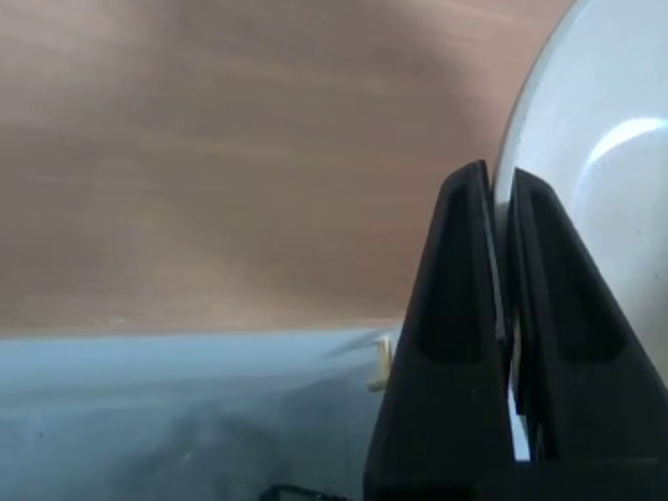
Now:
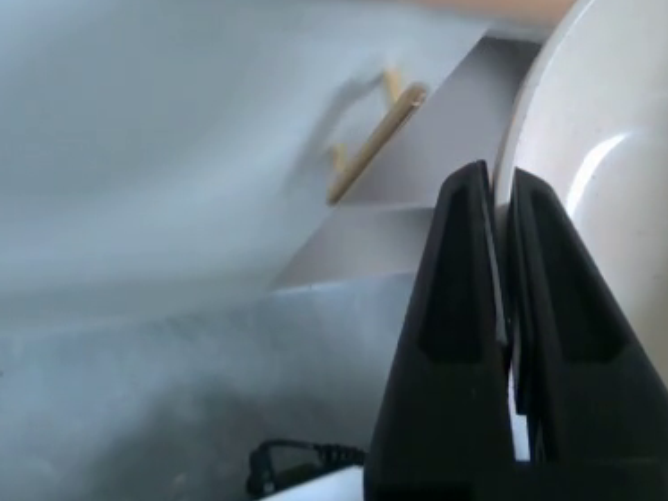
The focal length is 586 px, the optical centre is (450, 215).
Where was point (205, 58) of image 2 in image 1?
hidden
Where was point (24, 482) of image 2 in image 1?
out of view
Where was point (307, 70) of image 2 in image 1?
hidden
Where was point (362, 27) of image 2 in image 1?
hidden
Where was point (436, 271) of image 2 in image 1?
on the gripper
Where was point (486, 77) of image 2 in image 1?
hidden
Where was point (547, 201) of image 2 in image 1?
on the gripper
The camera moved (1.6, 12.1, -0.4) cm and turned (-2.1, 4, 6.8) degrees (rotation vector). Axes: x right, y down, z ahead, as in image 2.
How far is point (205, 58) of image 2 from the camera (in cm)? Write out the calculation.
Same point in image 1: hidden, so can't triangulate
Estimated depth ≈ 26.2 cm
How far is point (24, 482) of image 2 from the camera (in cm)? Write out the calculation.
Same point in image 1: out of view, so can't triangulate
Estimated depth ≈ 70.2 cm
